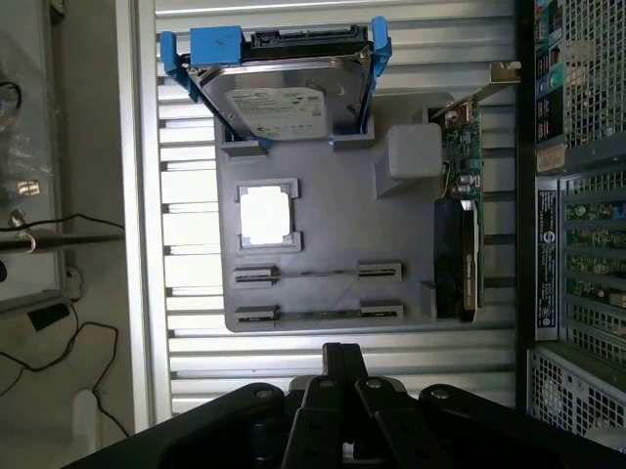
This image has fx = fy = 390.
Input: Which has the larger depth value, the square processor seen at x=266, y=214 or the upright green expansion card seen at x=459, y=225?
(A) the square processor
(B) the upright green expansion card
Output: (A) the square processor
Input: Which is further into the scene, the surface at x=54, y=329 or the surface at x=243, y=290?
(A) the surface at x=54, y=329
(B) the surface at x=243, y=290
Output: (A) the surface at x=54, y=329
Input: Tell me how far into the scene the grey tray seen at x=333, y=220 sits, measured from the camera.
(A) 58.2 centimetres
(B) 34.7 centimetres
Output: (B) 34.7 centimetres
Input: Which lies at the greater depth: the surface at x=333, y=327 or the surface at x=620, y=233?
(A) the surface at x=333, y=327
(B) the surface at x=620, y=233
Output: (A) the surface at x=333, y=327
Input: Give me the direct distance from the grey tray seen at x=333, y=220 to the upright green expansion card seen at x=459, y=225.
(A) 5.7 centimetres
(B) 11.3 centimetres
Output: (B) 11.3 centimetres
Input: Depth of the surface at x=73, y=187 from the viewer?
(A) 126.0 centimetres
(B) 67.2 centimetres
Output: (A) 126.0 centimetres
